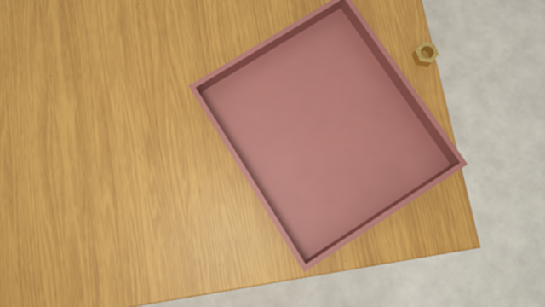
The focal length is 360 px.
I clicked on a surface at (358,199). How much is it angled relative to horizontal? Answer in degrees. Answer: 0
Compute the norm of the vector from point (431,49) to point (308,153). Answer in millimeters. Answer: 205
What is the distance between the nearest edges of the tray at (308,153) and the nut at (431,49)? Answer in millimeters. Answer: 34
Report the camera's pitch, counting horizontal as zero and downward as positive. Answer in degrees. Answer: 82
